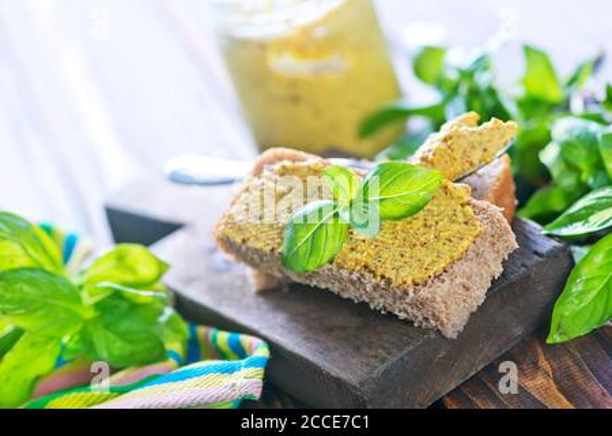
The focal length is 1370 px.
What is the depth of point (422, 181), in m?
0.470
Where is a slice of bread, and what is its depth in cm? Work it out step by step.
Location: (384, 296)
Edge pixels: (218, 241), (490, 285)
Size in pixels = sqrt((490 - 218)^2 + (285 - 241)^2) = 276 px
Actual size: about 9.6 cm
Distance from the camera = focal length * actual size / size in pixels = 1370 * 9.6 / 276 = 47.7 cm
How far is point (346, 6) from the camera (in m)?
0.660
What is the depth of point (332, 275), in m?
0.491
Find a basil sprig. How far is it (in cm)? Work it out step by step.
Location: (354, 210)
Edge pixels: (282, 251), (434, 170)
Size in pixels = sqrt((434 - 282)^2 + (251 - 170)^2) = 172 px
Actual size: about 6.0 cm
Distance from the camera = focal length * actual size / size in pixels = 1370 * 6.0 / 172 = 47.8 cm
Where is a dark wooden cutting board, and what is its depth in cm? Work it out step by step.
Location: (340, 327)
Edge pixels: (116, 233), (532, 331)
Size in pixels = sqrt((532 - 116)^2 + (331 - 233)^2) = 427 px
Actual size: about 15.4 cm
Distance from the camera = focal length * actual size / size in pixels = 1370 * 15.4 / 427 = 49.4 cm
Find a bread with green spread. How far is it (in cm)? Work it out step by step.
Location: (384, 263)
Edge pixels: (223, 217), (501, 271)
Size in pixels = sqrt((501 - 223)^2 + (271 - 217)^2) = 283 px
Actual size: about 9.9 cm
Distance from the camera = focal length * actual size / size in pixels = 1370 * 9.9 / 283 = 47.9 cm
